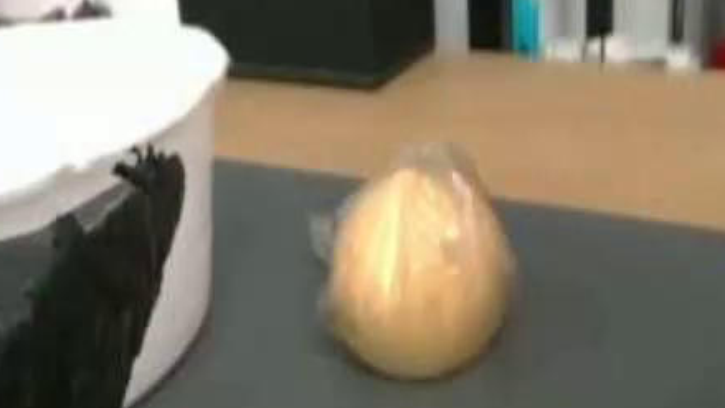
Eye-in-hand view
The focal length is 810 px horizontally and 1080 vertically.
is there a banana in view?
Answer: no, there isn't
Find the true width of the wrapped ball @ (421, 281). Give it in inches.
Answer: 3.1
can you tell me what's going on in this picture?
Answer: a round, yellowish-beige object in clear plastic wrap is sitting on a dark grey surface. to its left is part of a white container with black markings on it. behind them there's a light brown surface with a dark boxy object and some blurry items at the back.
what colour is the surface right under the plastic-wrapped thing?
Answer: dark grey
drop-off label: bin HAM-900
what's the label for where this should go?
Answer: HAM-900
